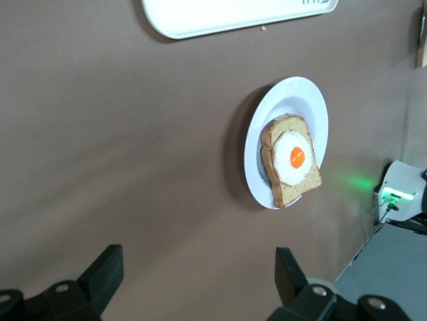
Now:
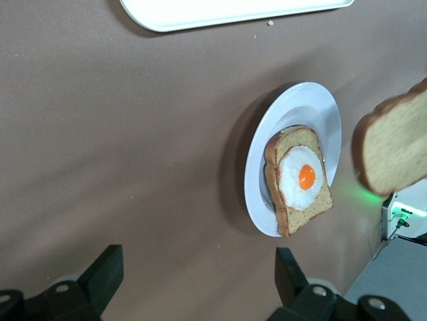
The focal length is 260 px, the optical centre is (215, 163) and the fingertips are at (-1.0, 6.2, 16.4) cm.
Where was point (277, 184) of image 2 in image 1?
[272, 163]
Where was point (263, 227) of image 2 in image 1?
[262, 200]
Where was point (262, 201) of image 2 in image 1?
[260, 179]
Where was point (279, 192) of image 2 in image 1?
[274, 170]
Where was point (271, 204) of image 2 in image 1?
[268, 181]
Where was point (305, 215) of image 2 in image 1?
[297, 191]
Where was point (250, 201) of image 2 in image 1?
[249, 178]
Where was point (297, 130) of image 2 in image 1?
[288, 118]
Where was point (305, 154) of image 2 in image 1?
[295, 138]
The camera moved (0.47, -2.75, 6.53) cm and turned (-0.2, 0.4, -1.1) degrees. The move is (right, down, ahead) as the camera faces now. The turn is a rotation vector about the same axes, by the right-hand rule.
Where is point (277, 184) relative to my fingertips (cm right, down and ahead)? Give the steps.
In image 1: (272, 163)
Lens distortion: small
With the camera's turn undone = (272, 163) rotated by (0.2, -0.4, 1.1) degrees = (270, 163)
Disparity in y = 163 - 184 = -21 px
Pixels from centre = 163 - 163 = 0 px
Depth = (focal length × move down - pixels from centre × move ahead) / disparity = (260 × (-2.75) - 0 × 6.53) / (-21) = (-715 - 0) / (-21) = -715 / (-21) = 34.0 cm
Right of the camera = (x - centre x) × depth / focal length = (277 - 215) × 34.0 / 260 = 8.1 cm
Down from the camera = (y - centre y) × depth / focal length = (184 - 163) × 34.0 / 260 = 2.7 cm
Offset = (right, down, depth) - fingertips = (8.1, 2.7, 34.0) - (-1.0, 6.2, 16.4) = (9.1, -3.5, 17.6) cm
Would the fingertips close on that exact spot? no
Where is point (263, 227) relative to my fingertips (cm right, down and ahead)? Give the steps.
In image 1: (262, 200)
Lens distortion: small
With the camera's turn undone = (262, 200) rotated by (0.2, -0.4, 1.1) degrees = (259, 200)
Disparity in y = 200 - 227 = -27 px
Pixels from centre = 200 - 163 = 37 px
Depth = (focal length × move down - pixels from centre × move ahead) / disparity = (260 × (-2.75) - 37 × 6.53) / (-27) = (-715 - 241.61) / (-27) = -956.61 / (-27) = 35.4 cm
Right of the camera = (x - centre x) × depth / focal length = (263 - 215) × 35.4 / 260 = 6.5 cm
Down from the camera = (y - centre y) × depth / focal length = (227 - 163) × 35.4 / 260 = 8.7 cm
Offset = (right, down, depth) - fingertips = (6.5, 8.7, 35.4) - (-1.0, 6.2, 16.4) = (7.5, 2.5, 19.0) cm
Would the fingertips close on that exact spot? no
